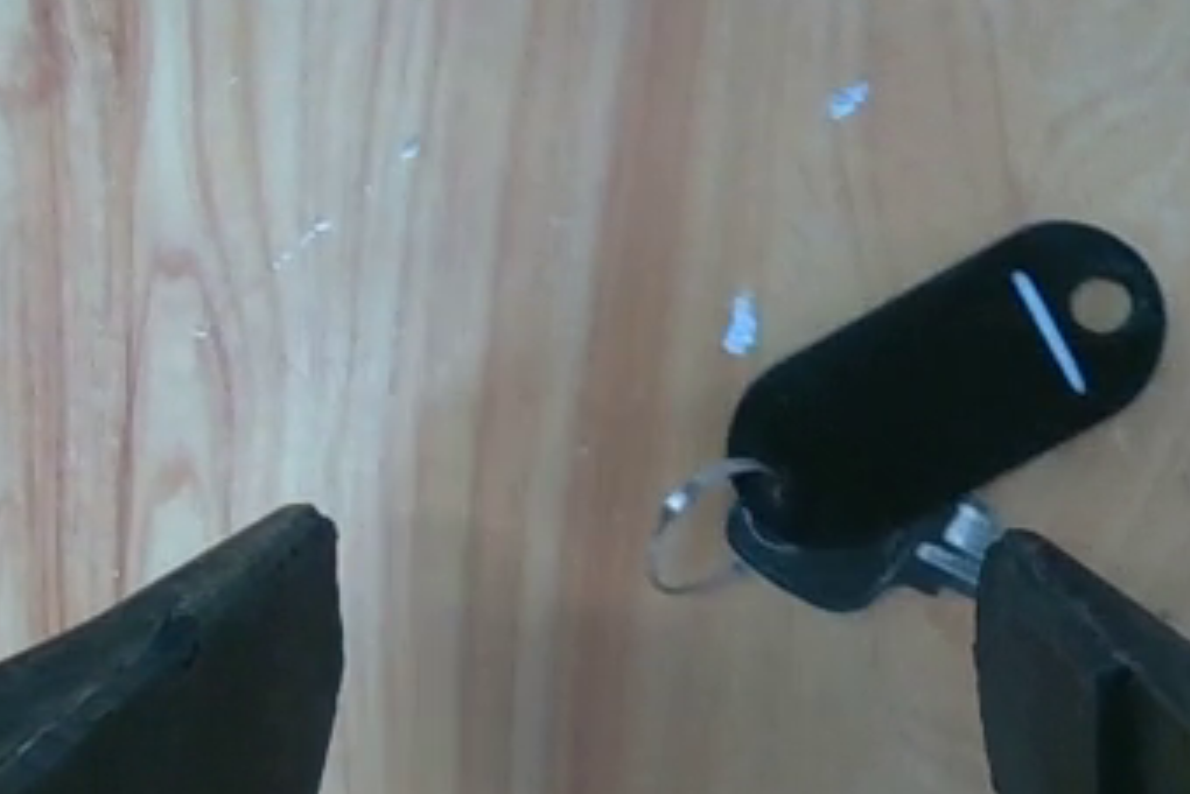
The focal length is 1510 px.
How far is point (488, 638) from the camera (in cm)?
17.2
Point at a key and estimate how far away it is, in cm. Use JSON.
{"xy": [953, 383], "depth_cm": 15.9}
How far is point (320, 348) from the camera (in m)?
0.167
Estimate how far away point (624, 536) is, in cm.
16.8
